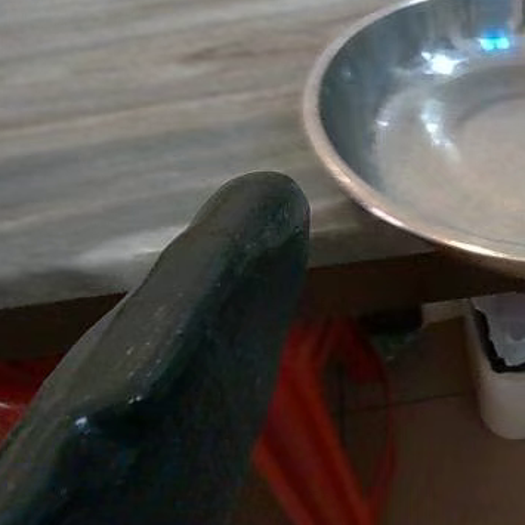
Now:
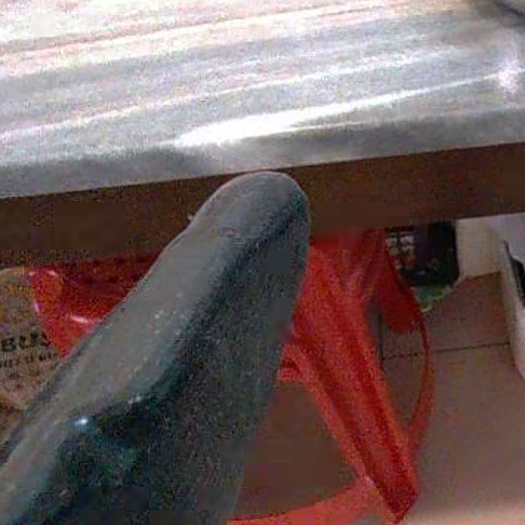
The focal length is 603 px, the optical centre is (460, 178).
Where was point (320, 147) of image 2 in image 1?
hidden
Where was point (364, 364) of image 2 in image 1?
[318, 434]
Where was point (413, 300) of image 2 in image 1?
[374, 353]
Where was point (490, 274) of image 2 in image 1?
[454, 319]
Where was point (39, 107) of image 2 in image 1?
out of view
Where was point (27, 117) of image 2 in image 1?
out of view
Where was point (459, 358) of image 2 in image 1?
[423, 410]
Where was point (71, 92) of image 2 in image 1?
out of view
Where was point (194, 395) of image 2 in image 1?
on the gripper
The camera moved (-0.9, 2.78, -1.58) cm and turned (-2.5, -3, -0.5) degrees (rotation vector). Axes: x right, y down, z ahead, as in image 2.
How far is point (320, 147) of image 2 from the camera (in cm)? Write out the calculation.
Same point in image 1: hidden, so can't triangulate
Depth by eye: about 20.9 cm
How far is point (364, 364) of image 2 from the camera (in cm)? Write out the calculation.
Same point in image 1: (318, 434)
Lens distortion: small
Corrected for the turn = (318, 434) rotated by (2.5, 3, 0.5) degrees = (351, 400)
Parallax in y = 400 - 364 = 36 px
Pixels from centre = 400 - 178 = 222 px
Depth = (focal length * move down - pixels from centre * move ahead) / parallax = (603 * 2.78 - 222 * (-1.58)) / 36 = (1676.34 - (-350.76)) / 36 = 2027.1 / 36 = 56.3 cm
